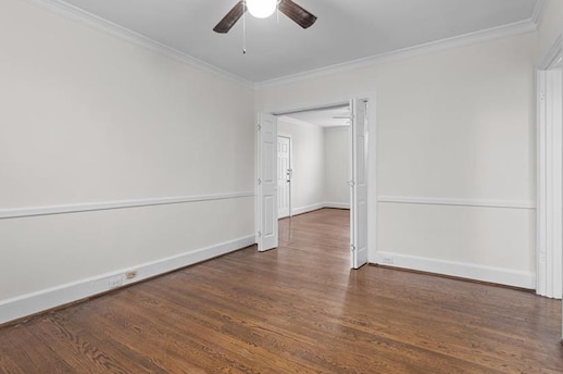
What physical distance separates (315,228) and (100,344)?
184 inches

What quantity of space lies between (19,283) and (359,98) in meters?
3.99

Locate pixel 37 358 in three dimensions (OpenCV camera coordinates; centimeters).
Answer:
(-157, 110, 185)

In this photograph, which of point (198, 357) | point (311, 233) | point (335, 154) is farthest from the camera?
point (335, 154)

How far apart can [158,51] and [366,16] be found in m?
2.30

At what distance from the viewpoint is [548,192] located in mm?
2781

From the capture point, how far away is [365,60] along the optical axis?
382cm

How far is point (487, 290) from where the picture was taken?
118 inches

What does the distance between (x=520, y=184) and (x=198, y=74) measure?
12.8 ft

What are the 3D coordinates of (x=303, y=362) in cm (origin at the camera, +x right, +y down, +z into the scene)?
(13, 108, 184)

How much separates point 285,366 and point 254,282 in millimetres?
1451

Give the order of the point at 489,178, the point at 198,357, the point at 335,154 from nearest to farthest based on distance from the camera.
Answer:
the point at 198,357 → the point at 489,178 → the point at 335,154

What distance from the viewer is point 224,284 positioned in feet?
10.3

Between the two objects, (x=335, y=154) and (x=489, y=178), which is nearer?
(x=489, y=178)

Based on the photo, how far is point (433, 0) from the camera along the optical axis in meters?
2.56

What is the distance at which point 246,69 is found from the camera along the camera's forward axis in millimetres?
4149

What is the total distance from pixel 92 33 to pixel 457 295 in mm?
4298

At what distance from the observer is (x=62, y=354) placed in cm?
189

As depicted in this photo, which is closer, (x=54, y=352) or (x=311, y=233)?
(x=54, y=352)

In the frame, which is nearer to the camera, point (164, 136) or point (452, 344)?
point (452, 344)

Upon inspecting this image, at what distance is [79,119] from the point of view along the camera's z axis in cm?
266

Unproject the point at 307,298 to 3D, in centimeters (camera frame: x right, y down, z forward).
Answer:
(23, 105, 279)

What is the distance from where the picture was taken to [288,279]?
3277 millimetres
